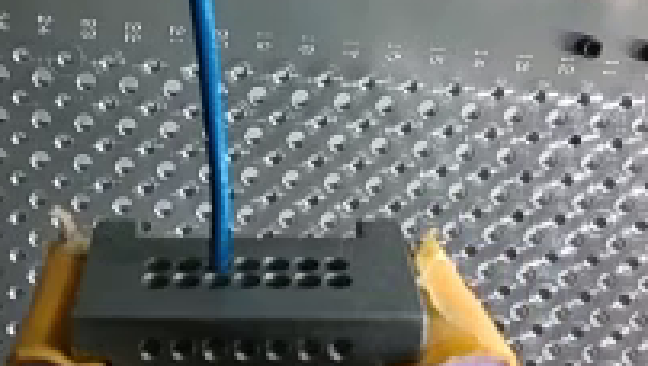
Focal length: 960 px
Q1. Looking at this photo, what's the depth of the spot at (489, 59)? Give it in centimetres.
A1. 45.1 centimetres.

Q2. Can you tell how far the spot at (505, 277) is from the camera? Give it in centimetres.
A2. 49.1 centimetres.

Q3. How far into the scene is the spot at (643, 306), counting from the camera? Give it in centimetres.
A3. 50.4 centimetres.

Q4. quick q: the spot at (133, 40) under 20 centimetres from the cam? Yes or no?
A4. No.

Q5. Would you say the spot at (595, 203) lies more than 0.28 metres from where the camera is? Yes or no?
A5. Yes.

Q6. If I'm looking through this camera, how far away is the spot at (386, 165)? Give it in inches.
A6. 18.3 inches.

